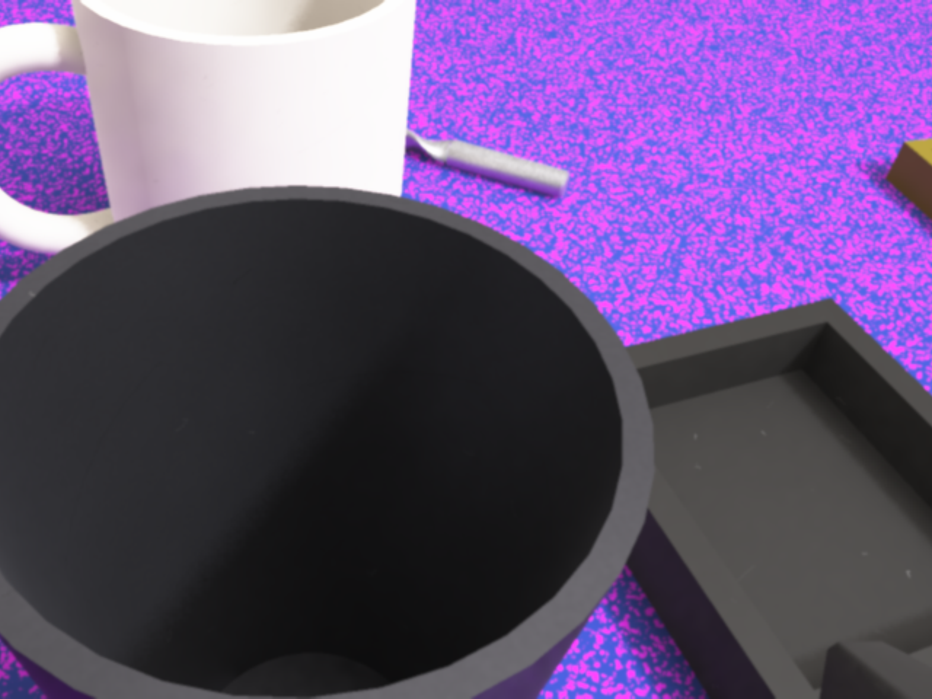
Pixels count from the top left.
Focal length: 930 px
**Question:** To line the hand up with the drill bit, how far left or right, and how far up or down?
**Answer:** right by 31 mm and up by 16 mm

**Question:** how much to move the arm left or right and up or down so it lines up with the mug seen at (x=192, y=102)
**Answer:** left by 41 mm and up by 41 mm

**Question:** Using the camera on my hand, how far up or down is pixel (x=155, y=118) from where I point?
**Answer:** up by 38 mm

**Question:** Are the gripper fingertips closer than 200 mm to the tray seen at (x=811, y=507)?
**Answer:** yes

**Question:** Is the cup seen at (x=290, y=456) less than 200 mm from where the fingers end?
**Answer:** yes

**Question:** Need depth of the mug seen at (x=192, y=102) from the camera.
**Answer:** ~186 mm

**Question:** How far must I push the gripper forward so the fingertips line up with the drill bit?
**Answer:** ~232 mm

